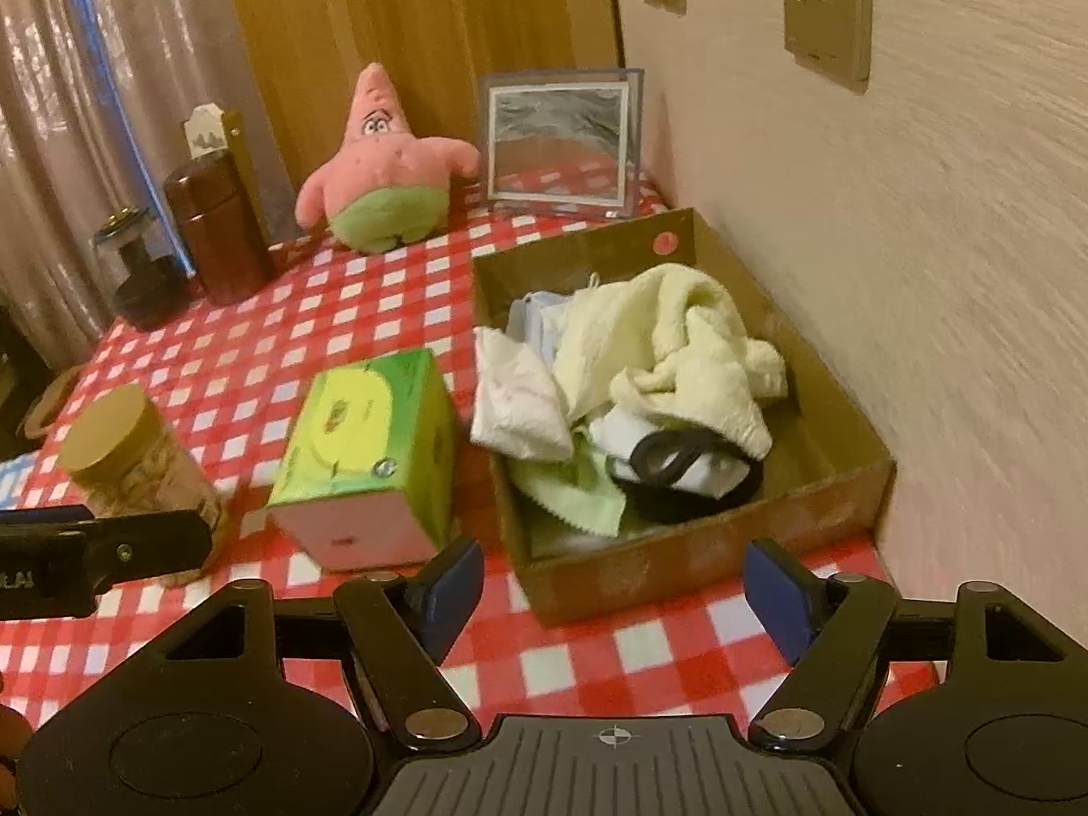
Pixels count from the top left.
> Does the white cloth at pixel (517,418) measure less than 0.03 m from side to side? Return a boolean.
False
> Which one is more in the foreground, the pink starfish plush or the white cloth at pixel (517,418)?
The white cloth is closer.
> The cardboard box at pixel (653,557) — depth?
About 0.326 m from the camera.
